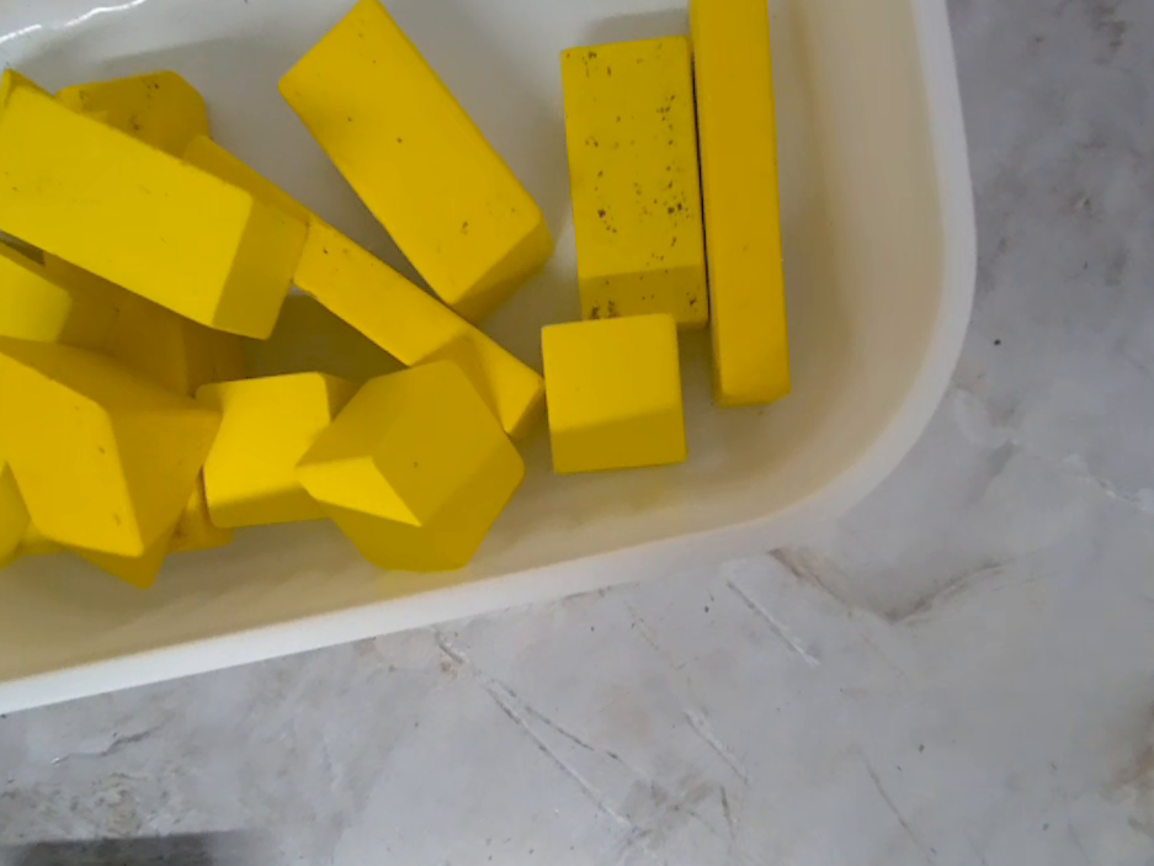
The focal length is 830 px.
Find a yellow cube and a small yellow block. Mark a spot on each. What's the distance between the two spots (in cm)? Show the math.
Yellow cube: pixel (414, 467), depth ~ 16.4 cm
Small yellow block: pixel (373, 102), depth ~ 17.8 cm
Offset in the image plane ~ 7.5 cm
Depth offset = 17.8 - 16.4 = 1.4 cm
Total distance = sqrt(offset in the image plane**2 + depth offset**2) = sqrt(7.5**2 + 1.4**2) = 7.6 cm
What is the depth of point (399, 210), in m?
0.180
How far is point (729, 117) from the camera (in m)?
0.175
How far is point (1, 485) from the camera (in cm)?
17.3
